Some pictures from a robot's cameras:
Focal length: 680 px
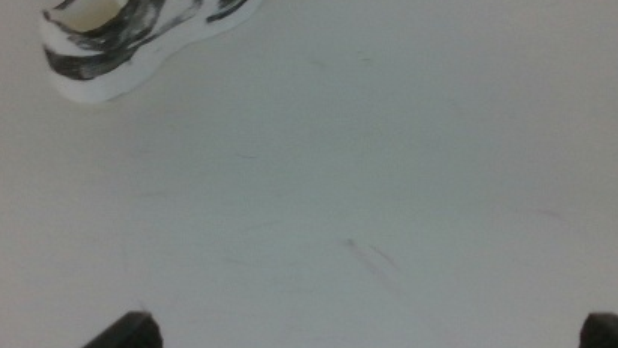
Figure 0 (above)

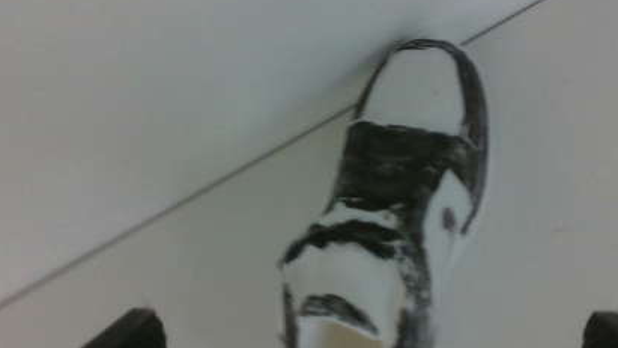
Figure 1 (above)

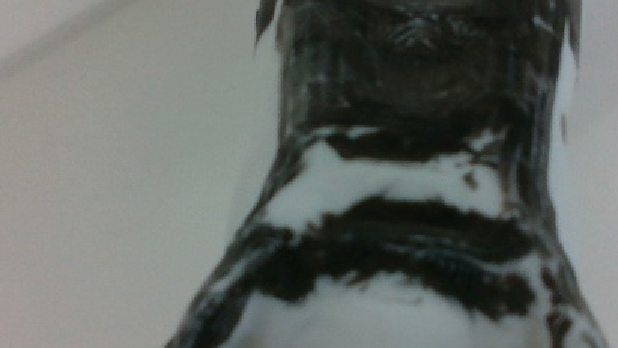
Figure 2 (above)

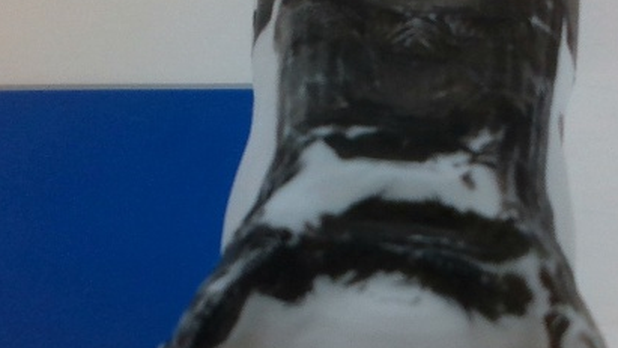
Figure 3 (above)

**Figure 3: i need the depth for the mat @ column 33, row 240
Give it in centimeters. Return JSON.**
{"value_cm": 23.4}

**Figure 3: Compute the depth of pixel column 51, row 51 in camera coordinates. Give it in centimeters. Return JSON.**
{"value_cm": 23.5}

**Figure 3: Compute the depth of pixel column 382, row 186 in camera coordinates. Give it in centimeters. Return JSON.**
{"value_cm": 8.7}

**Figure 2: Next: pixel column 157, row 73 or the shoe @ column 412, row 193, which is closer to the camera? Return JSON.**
{"value": "shoe @ column 412, row 193"}

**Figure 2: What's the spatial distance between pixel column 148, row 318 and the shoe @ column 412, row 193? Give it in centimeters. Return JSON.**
{"value_cm": 11.6}

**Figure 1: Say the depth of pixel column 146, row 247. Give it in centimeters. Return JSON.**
{"value_cm": 31.2}

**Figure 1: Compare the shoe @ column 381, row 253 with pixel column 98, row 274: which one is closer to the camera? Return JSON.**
{"value": "shoe @ column 381, row 253"}

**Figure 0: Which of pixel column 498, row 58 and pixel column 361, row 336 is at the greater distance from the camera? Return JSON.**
{"value": "pixel column 498, row 58"}

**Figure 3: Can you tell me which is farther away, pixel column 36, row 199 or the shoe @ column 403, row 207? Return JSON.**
{"value": "pixel column 36, row 199"}

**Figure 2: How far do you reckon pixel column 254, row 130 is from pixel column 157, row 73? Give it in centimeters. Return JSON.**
{"value_cm": 3.5}

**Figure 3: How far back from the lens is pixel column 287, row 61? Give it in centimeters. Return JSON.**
{"value_cm": 10.8}

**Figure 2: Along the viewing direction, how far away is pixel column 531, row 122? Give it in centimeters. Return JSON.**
{"value_cm": 16.6}

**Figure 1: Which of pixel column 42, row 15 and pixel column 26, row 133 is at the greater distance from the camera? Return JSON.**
{"value": "pixel column 26, row 133"}

